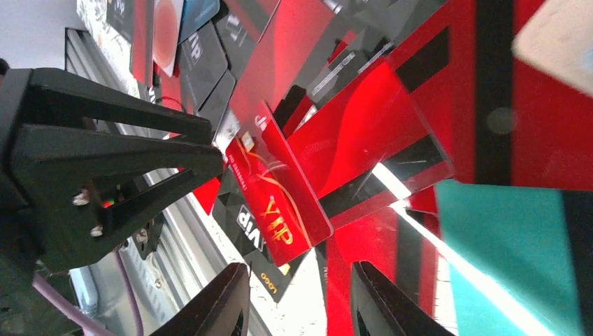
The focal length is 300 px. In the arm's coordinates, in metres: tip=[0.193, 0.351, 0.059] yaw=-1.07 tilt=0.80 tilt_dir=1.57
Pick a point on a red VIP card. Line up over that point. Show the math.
Red VIP card: at (280, 189)
Going straight down, the gripper lands at: (381, 239)
Error right in the picture ≈ -0.064 m
Error up in the picture ≈ 0.017 m
Picture right, in the arm's axes = (cos(yaw), sin(yaw)) = (cos(-1.07), sin(-1.07)) = (0.480, -0.877)
Picture up, in the arm's axes = (-sin(yaw), cos(yaw)) = (0.877, 0.480)
Move = error right × picture right + error up × picture up = -0.064 × (0.480, -0.877) + 0.017 × (0.877, 0.480) = (-0.016, 0.064) m
New position = tip + move = (0.193, 0.351) + (-0.016, 0.064) = (0.177, 0.415) m
Distance to move = √((-0.016)² + 0.064²) = 0.066 m
Lined up to begin with (within 0.02 m)? 0.066 ≥ 0.02, so no
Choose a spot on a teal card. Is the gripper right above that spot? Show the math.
Teal card: at (517, 246)
Going straight down, the gripper lands at: (381, 239)
Error right in the picture ≈ 0.048 m
Error up in the picture ≈ 0.009 m (measured parallel to the ground, though from here the point appears below the landing spot)
Picture right, in the arm's axes = (cos(yaw), sin(yaw)) = (cos(-1.07), sin(-1.07)) = (0.480, -0.877)
Picture up, in the arm's axes = (-sin(yaw), cos(yaw)) = (0.877, 0.480)
Move = error right × picture right + error up × picture up = 0.048 × (0.480, -0.877) + 0.009 × (0.877, 0.480) = (0.031, -0.038) m
New position = tip + move = (0.193, 0.351) + (0.031, -0.038) = (0.224, 0.313) m
Distance to move = √(0.031² + (-0.038)²) = 0.049 m
Lined up (within 0.02 m)? 0.049 ≥ 0.02, so no
